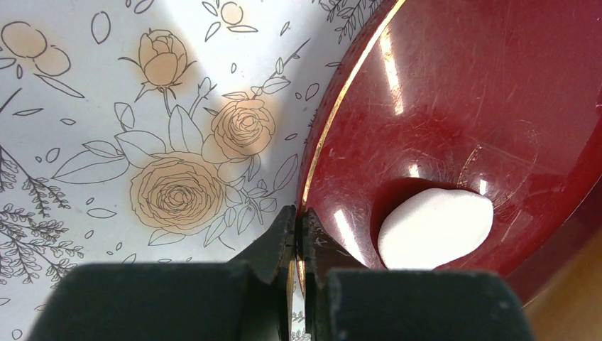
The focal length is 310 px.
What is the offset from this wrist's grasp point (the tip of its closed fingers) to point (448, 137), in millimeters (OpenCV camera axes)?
(83, -39, 20)

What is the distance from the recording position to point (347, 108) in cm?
13.9

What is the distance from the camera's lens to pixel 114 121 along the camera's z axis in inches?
4.39

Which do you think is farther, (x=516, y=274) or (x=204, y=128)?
(x=516, y=274)

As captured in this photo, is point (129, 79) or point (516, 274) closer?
point (129, 79)

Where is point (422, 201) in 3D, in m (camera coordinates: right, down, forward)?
(0.071, 0.016, 0.180)

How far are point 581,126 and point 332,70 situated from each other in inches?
7.22

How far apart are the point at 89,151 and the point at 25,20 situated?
44 mm

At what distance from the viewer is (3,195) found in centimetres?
10.9

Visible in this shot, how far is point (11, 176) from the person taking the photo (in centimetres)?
10.8

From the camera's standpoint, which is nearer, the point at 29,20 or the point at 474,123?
the point at 29,20

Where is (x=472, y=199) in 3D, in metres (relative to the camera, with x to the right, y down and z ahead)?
(0.110, 0.016, 0.196)

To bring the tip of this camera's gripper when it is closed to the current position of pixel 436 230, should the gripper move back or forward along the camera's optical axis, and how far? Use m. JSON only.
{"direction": "forward", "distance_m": 0.043}

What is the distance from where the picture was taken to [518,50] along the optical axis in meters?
0.16

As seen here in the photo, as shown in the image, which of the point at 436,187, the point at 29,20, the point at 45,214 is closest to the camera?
the point at 29,20

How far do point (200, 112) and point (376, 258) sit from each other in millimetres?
138

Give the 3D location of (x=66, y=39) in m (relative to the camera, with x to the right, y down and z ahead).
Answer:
(-0.075, -0.043, 0.096)

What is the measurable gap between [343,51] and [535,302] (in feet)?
0.83

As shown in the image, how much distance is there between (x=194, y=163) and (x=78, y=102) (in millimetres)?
45

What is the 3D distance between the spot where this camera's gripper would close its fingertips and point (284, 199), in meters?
0.01

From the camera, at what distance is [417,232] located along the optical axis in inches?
7.33

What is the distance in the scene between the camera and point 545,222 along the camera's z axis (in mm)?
234

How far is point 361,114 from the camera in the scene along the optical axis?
14.3cm

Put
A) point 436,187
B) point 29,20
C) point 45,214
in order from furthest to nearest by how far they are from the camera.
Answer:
point 436,187 → point 45,214 → point 29,20

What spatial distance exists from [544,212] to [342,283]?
0.876 ft

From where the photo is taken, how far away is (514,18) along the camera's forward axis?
0.15 metres

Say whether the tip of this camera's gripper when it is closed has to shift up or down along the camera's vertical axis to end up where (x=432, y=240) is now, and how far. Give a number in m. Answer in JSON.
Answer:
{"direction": "down", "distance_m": 0.024}
